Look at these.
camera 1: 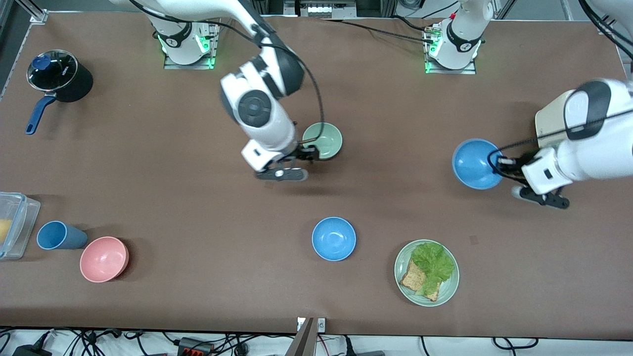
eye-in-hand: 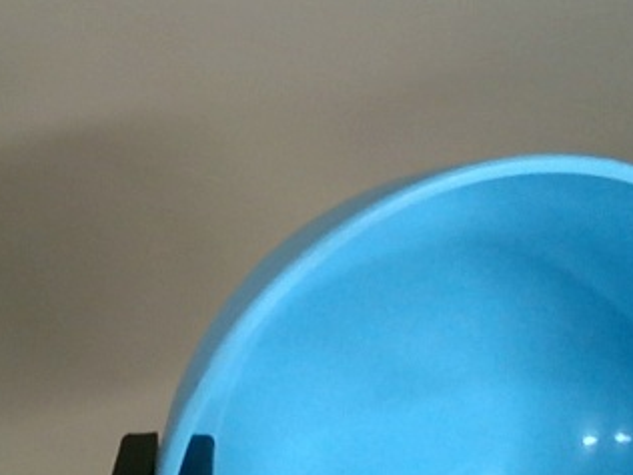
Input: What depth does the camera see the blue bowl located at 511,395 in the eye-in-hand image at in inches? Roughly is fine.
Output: Roughly 7 inches
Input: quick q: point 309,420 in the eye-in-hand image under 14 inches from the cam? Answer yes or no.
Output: Yes
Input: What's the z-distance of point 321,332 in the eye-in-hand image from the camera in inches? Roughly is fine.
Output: Roughly 7 inches
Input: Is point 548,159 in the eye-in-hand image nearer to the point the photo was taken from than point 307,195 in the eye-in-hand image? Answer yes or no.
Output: Yes
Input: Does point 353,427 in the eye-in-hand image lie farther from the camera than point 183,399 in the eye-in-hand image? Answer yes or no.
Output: Yes
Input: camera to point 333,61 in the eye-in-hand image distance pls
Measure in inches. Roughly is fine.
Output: Roughly 15 inches
